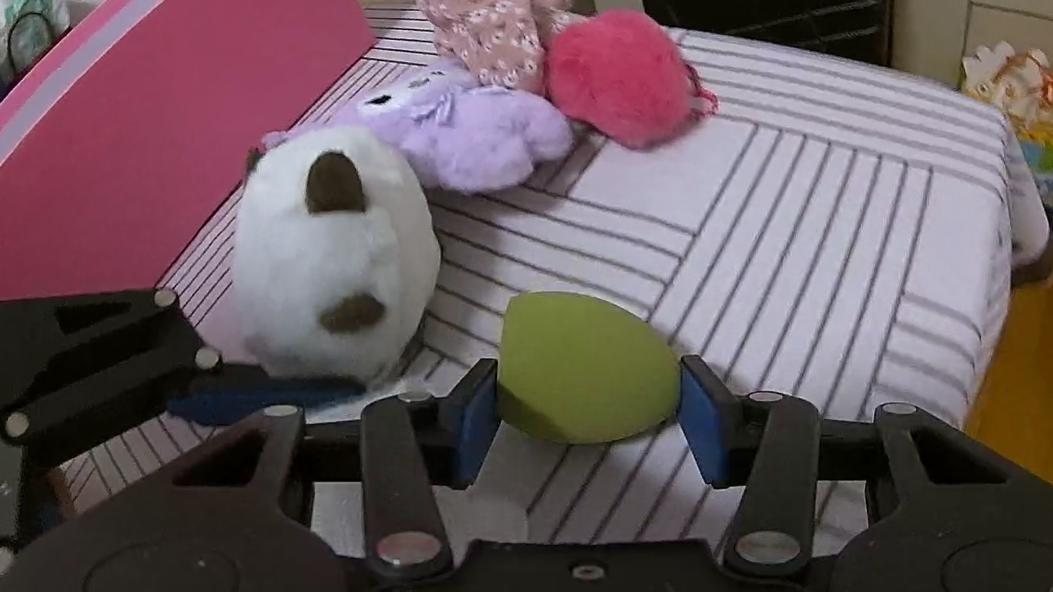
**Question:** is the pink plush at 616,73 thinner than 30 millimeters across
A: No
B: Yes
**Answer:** A

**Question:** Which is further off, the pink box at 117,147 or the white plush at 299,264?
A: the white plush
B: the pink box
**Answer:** B

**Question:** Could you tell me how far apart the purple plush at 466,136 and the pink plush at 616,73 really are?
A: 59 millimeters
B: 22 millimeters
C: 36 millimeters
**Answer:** A

